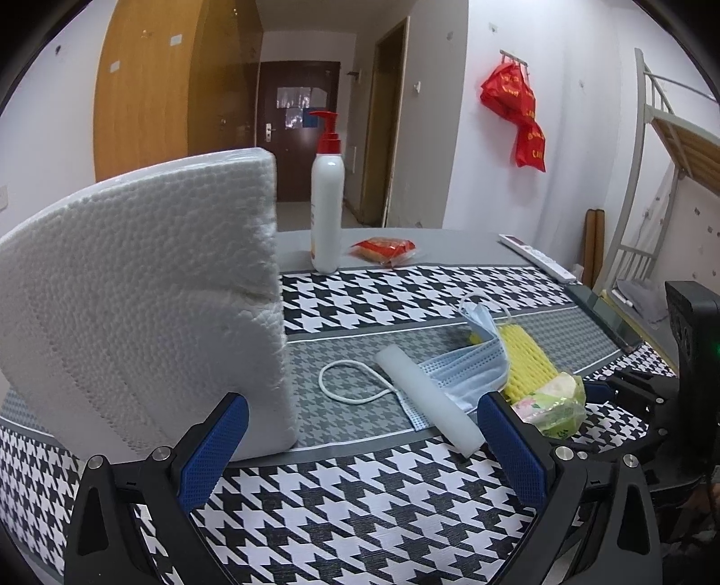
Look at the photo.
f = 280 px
What is the distance between the camera and the spot at column 243, row 456?
Roughly 0.141 m
Let me know how far beyond the spot at column 146, row 351 the spot at column 326, row 464 sits along the viewing direction.
Roughly 0.072 m
is the spot at column 420, row 520 behind the spot at column 313, row 142 depth-wise
No
